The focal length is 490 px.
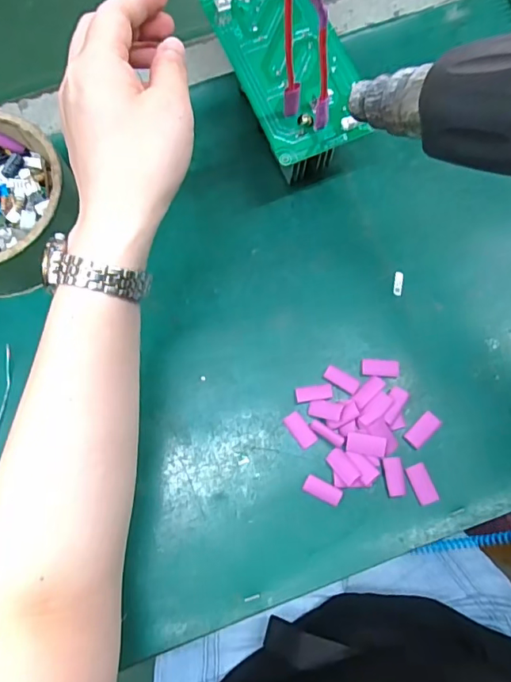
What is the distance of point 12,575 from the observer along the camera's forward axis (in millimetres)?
242

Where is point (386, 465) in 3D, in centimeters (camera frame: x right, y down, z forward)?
(8.7, 8.3, 32.3)

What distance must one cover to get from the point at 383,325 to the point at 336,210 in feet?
0.325

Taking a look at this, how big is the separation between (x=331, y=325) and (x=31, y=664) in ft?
0.854

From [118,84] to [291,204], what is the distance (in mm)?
172

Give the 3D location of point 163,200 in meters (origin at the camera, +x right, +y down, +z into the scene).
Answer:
(-0.048, -0.073, 0.253)

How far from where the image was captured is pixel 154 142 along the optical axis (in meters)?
0.241

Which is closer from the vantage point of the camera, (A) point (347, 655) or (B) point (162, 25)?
(B) point (162, 25)

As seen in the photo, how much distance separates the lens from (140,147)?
0.785 feet

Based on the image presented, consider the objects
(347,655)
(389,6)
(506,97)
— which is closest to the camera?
(506,97)

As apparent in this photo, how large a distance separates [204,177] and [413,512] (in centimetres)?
29.0

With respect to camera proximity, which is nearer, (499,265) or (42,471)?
(42,471)

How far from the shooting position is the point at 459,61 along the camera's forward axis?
0.233 m

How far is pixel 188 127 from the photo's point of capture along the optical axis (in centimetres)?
25.1

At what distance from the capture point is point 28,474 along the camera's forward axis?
25.3 centimetres

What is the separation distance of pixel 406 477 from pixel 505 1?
411 mm

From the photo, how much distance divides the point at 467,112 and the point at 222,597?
1.006ft

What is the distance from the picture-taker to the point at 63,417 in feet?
0.821

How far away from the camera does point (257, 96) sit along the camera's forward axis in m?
0.342

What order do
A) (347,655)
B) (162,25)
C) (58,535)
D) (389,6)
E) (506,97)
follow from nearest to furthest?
1. (506,97)
2. (58,535)
3. (162,25)
4. (347,655)
5. (389,6)

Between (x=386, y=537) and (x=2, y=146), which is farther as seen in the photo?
(x=2, y=146)

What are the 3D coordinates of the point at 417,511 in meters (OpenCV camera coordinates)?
(0.105, 0.111, 0.315)

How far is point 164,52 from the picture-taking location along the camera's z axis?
269 mm
